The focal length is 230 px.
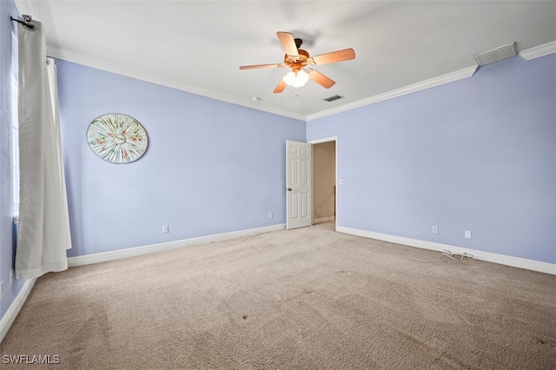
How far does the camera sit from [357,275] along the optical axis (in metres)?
2.79

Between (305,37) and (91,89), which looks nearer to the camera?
(305,37)

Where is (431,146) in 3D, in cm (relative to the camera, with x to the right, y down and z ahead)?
(252, -64, 383)

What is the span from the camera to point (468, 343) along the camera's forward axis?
5.36 ft

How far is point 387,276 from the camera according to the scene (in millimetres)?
2760

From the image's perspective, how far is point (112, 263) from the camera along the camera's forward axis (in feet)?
10.5

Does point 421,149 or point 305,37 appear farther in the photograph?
point 421,149

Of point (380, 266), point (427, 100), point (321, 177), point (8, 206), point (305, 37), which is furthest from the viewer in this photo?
point (321, 177)

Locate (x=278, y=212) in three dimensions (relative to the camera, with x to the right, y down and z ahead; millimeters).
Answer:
(10, 628, 5352)

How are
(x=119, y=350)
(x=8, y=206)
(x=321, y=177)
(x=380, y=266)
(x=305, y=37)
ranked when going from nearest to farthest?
(x=119, y=350)
(x=8, y=206)
(x=305, y=37)
(x=380, y=266)
(x=321, y=177)

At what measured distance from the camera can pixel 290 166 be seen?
545cm

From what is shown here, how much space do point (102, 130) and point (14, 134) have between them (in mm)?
1004

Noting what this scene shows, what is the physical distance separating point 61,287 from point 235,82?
3512mm

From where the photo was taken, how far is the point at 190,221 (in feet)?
13.3

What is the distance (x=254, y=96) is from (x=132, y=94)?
6.70ft

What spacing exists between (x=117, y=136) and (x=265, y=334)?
3.30m

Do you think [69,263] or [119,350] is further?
[69,263]

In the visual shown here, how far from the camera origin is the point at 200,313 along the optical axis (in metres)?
2.01

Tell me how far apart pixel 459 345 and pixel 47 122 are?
3689 millimetres

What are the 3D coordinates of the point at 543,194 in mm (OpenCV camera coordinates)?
(3285, 113, 2887)

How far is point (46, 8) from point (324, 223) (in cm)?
595

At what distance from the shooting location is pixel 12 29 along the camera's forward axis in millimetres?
2010

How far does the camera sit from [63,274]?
9.30 ft
